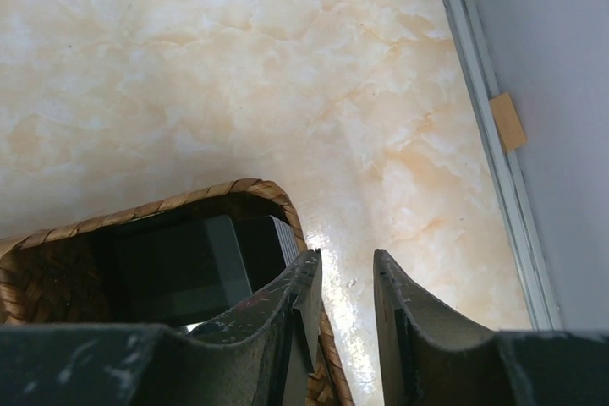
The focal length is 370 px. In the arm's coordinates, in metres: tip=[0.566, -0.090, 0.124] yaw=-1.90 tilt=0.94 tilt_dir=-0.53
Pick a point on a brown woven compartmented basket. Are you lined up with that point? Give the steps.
Brown woven compartmented basket: at (49, 292)
Where the gripper would land, going straight down: (307, 242)
Gap right in the picture ~ -0.120 m
Gap up in the picture ~ -0.017 m
Picture right, in the arm's axes = (cos(yaw), sin(yaw)) = (cos(-1.90), sin(-1.90)) = (-0.323, -0.946)
Picture up, in the arm's axes = (-sin(yaw), cos(yaw)) = (0.946, -0.323)
Move = gap right * picture right + gap up * picture up = -0.120 * (-0.323, -0.946) + (-0.017) * (0.946, -0.323) = (0.023, 0.119) m
New position = tip + move = (0.566, -0.090) + (0.023, 0.119) = (0.589, 0.029) m
Length of the move = sqrt(0.023**2 + 0.119**2) = 0.121 m
Lined up (within 0.02 m)? 0.121 >= 0.02, so no
